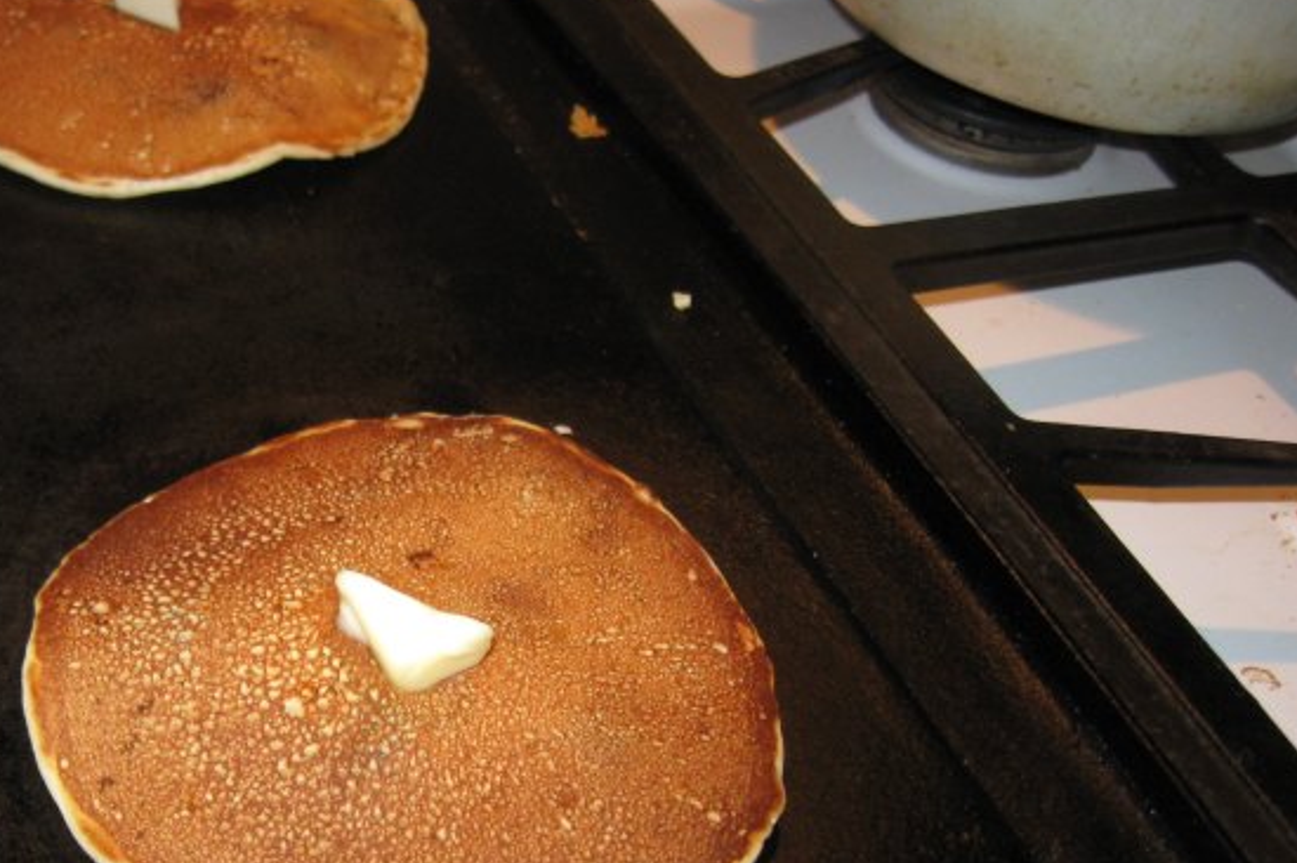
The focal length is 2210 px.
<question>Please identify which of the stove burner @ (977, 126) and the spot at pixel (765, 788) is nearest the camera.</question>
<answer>The spot at pixel (765, 788) is in front.</answer>
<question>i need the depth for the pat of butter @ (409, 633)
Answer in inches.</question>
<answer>17.4 in from the camera.</answer>
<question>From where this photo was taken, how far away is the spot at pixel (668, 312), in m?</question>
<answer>Approximately 0.539 m.</answer>
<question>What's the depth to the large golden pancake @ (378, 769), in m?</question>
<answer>The depth is 0.442 m.</answer>
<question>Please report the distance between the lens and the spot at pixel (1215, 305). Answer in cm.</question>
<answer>Maybe 57.7 cm.</answer>
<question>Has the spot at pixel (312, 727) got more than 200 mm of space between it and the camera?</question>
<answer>Yes</answer>
